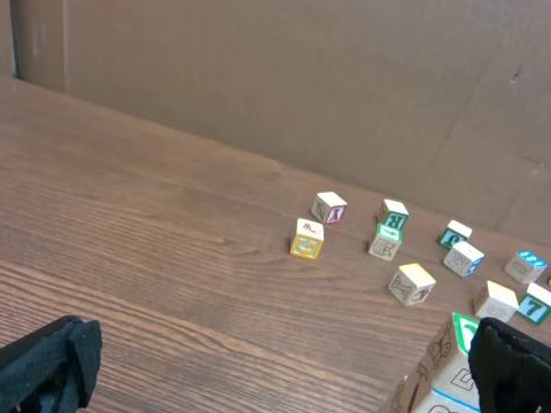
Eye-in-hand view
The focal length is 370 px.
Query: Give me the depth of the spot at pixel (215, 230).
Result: approximately 41.4 cm
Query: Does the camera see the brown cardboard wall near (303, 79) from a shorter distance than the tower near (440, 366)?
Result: nope
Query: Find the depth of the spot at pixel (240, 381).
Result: approximately 26.6 cm
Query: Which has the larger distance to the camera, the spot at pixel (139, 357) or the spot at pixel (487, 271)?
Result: the spot at pixel (487, 271)
